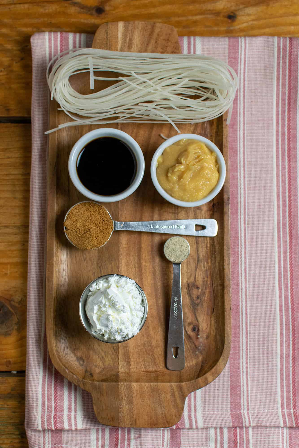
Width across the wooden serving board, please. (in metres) 0.158
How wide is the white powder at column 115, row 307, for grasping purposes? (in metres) 0.054
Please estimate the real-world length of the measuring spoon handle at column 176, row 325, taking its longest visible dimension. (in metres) 0.093
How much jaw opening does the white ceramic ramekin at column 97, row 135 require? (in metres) 0.064
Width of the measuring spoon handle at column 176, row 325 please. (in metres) 0.012
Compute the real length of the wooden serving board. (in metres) 0.357
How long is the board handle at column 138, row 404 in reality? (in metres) 0.077
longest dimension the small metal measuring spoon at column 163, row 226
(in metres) 0.135
